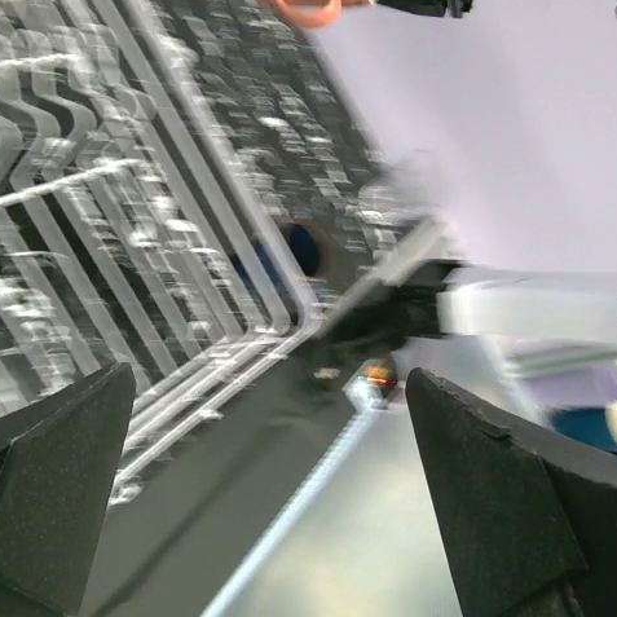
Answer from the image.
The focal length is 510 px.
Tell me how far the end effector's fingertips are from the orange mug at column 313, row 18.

Roughly 30.5 cm.

